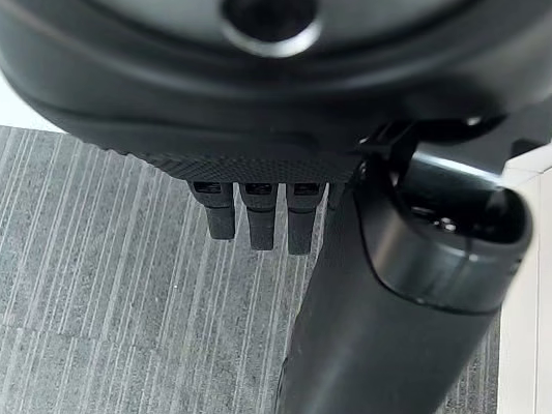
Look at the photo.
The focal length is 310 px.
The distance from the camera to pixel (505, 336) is 51.9 cm.
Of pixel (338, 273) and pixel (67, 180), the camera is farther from pixel (67, 180).
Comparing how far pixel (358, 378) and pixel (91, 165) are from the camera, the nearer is pixel (358, 378).
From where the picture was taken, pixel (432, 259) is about 5.0 cm away.
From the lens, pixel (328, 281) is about 6.8 cm away.
